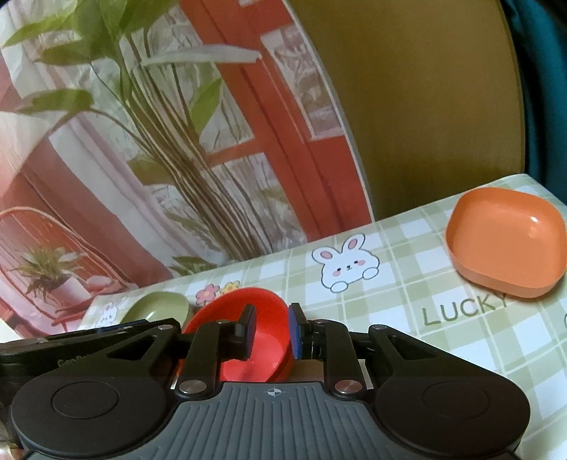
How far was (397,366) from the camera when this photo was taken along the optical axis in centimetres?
6.1

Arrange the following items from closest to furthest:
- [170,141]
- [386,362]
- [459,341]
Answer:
[386,362] < [459,341] < [170,141]

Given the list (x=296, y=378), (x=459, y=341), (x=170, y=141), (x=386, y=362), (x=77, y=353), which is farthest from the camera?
(x=170, y=141)

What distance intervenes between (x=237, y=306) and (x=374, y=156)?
0.291 meters

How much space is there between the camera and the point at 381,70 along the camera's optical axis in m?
0.274

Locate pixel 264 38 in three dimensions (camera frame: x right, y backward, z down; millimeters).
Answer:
(-8, -227, -230)

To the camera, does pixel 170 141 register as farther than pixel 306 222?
No

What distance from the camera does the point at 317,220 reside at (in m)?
0.381

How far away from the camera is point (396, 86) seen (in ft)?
0.930

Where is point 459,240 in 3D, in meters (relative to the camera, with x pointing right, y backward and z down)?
(0.203, -0.234, -0.007)

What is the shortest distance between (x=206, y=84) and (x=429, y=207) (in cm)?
32.7

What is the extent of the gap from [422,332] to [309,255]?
0.605 feet

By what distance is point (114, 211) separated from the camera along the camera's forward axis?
389 mm

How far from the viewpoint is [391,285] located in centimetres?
25.1

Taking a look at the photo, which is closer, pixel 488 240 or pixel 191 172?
pixel 488 240

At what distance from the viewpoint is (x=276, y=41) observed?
9.01 inches

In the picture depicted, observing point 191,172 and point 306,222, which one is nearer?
point 191,172

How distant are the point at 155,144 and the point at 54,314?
0.679m

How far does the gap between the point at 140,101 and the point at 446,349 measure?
16.73 inches

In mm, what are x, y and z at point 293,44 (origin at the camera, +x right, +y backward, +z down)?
(24, -229, -223)

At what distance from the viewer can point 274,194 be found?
360mm

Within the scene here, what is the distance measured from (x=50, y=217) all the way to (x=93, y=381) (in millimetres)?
511

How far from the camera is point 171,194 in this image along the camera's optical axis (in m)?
0.371
